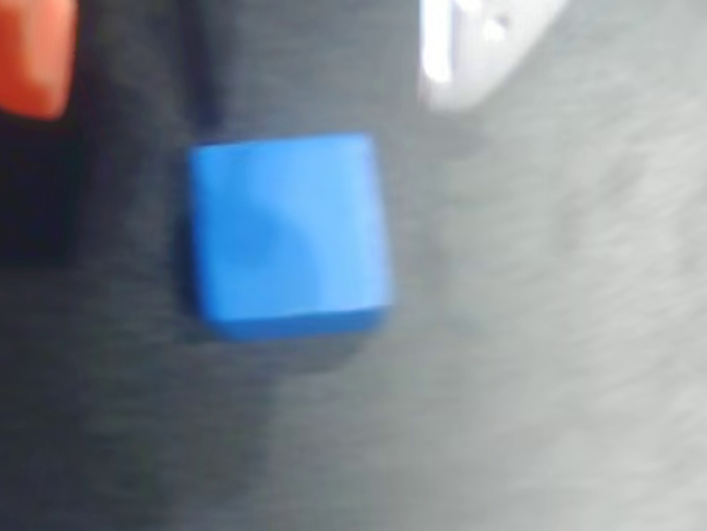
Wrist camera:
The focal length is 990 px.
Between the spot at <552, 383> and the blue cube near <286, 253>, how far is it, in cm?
Straight line: 6.0 centimetres.
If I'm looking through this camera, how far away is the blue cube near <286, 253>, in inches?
The depth is 6.8 inches.
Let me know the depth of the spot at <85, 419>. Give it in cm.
Maybe 19.5 centimetres.
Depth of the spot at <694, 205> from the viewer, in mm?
202 millimetres from the camera.
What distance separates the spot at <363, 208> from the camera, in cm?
17.5 centimetres from the camera.
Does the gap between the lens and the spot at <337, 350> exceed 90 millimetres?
Yes.
